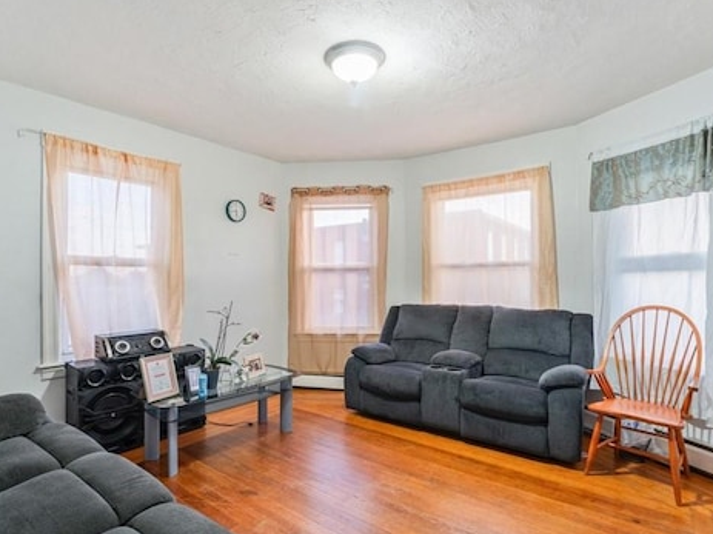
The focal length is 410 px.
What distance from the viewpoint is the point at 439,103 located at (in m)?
3.11

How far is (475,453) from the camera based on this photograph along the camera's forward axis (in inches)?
115

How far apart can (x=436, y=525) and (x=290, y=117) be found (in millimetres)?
2954

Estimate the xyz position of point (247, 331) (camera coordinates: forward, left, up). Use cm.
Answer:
(416, 113, -67)

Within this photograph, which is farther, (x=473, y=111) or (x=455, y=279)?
(x=455, y=279)

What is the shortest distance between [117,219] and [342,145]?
82.3 inches

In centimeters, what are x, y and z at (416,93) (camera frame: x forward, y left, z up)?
(292, -41, 120)

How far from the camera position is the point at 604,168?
332 cm

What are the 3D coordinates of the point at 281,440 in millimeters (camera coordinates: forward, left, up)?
(3047, 579, -1323)

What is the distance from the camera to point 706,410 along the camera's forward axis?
255 cm

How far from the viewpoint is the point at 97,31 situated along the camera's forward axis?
7.01 ft

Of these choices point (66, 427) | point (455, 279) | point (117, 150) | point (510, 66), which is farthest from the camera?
point (455, 279)

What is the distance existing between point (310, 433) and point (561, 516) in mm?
1808

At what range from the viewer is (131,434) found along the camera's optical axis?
283 centimetres

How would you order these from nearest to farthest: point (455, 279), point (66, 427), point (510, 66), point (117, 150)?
point (66, 427)
point (510, 66)
point (117, 150)
point (455, 279)

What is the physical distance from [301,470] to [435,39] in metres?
2.66

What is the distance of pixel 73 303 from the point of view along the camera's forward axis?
2.87m

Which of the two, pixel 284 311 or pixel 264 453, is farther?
pixel 284 311

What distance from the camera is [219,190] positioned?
3.99 meters

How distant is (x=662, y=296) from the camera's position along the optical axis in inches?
114

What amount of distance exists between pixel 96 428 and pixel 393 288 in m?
2.96

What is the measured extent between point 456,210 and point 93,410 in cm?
351

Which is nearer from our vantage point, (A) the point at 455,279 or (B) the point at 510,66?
(B) the point at 510,66
